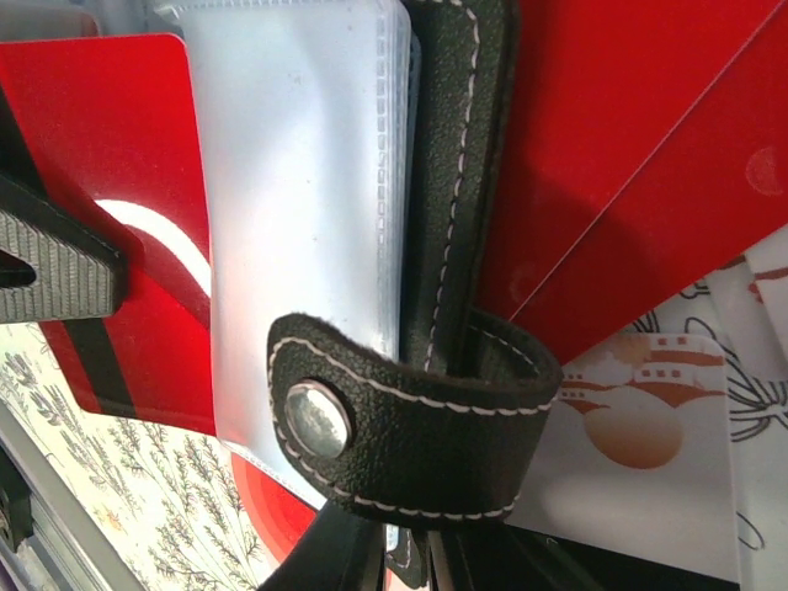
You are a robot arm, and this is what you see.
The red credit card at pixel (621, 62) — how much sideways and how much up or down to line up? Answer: 0.022 m right, then 0.070 m up
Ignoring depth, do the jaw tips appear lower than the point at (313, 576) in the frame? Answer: no
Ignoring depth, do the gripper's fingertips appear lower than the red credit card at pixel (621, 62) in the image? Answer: yes
